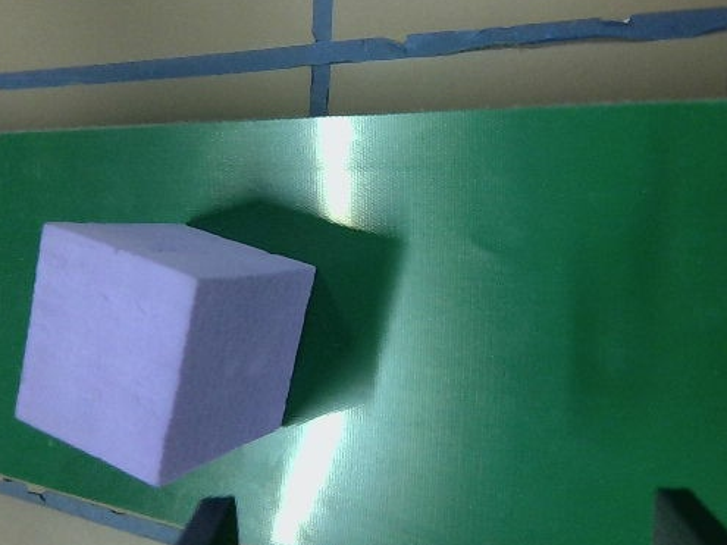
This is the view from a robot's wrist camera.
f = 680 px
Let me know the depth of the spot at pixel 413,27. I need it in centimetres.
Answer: ~28.4 cm
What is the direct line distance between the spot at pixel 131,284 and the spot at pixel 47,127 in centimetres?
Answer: ~24.4 cm
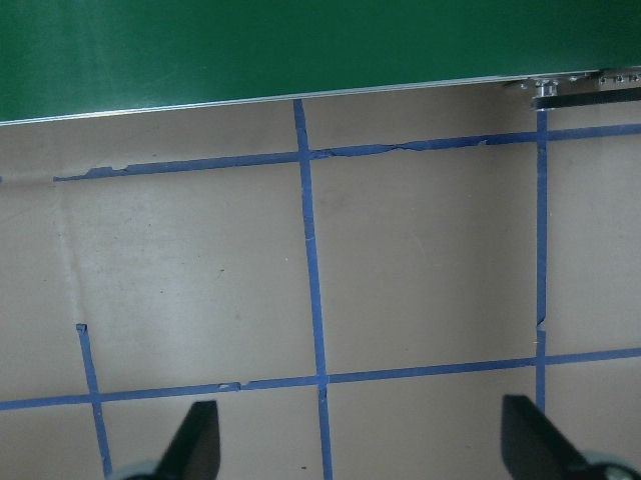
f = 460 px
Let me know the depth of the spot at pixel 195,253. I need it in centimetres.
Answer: ~47.5 cm
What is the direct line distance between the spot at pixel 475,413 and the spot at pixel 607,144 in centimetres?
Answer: ~31.5 cm
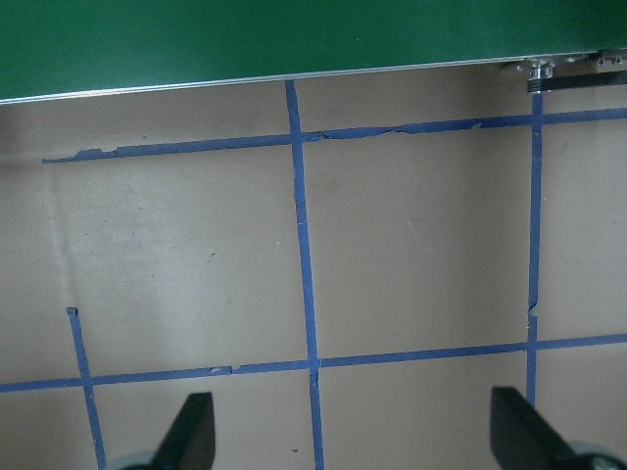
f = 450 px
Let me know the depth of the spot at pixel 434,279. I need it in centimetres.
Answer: ~47.6 cm
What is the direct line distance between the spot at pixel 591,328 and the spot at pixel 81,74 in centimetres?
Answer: ~55.3 cm
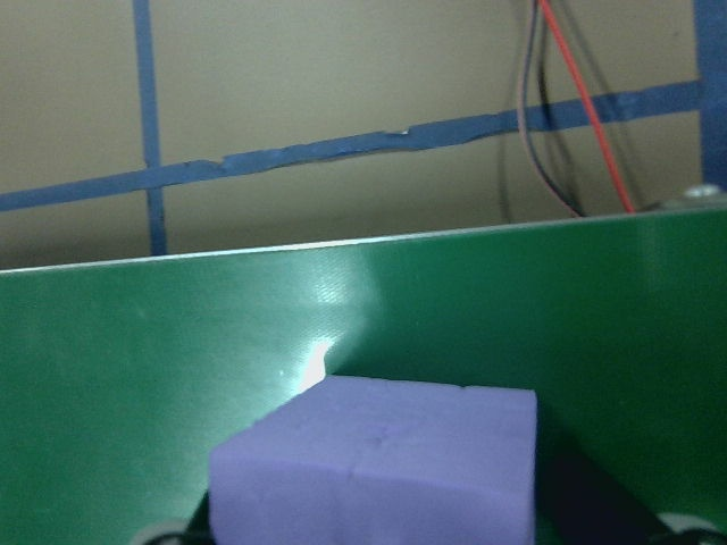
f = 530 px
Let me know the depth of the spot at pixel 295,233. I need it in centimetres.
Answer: ~23.4 cm
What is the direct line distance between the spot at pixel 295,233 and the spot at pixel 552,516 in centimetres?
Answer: ~15.0 cm
